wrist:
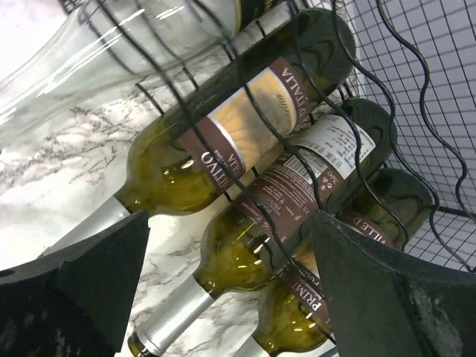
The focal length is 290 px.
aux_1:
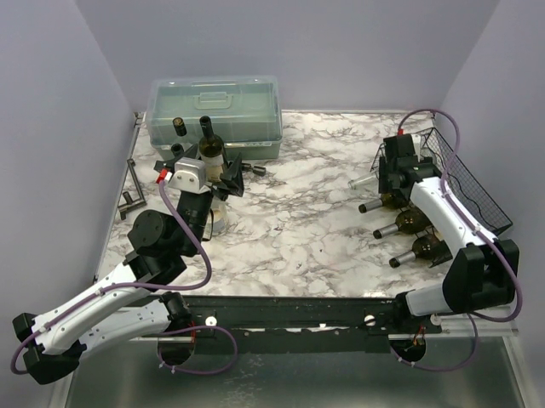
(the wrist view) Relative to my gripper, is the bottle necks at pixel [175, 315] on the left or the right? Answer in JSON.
{"value": "left"}
